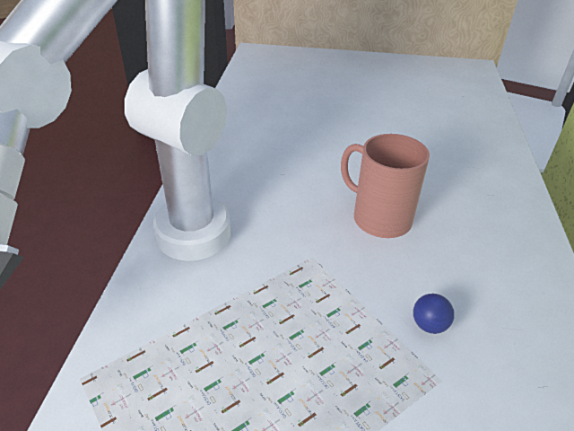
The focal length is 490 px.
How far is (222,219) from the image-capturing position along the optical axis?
62.5 centimetres

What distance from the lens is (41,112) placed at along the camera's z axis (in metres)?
0.443

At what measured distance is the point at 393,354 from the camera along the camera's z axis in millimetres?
523

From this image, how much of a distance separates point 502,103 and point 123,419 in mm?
841

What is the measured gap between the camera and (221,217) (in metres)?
0.627

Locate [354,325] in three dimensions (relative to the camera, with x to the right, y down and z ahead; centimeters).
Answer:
(7.5, 12.1, 54.9)

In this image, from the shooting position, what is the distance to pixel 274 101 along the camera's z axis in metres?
0.935

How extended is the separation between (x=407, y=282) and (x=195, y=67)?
0.345 meters

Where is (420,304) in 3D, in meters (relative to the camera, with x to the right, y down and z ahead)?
(0.141, 0.095, 0.529)

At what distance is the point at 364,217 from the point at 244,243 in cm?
16.1

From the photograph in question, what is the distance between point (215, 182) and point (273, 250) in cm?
16.8

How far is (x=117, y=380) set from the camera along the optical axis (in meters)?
0.492

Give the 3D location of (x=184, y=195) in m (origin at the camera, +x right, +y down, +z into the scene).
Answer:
(-0.119, -0.023, 0.570)

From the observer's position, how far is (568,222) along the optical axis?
111.5 centimetres

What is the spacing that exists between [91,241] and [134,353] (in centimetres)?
130.4

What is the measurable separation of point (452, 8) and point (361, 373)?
83.7cm

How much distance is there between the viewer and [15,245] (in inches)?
66.39

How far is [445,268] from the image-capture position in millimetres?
617
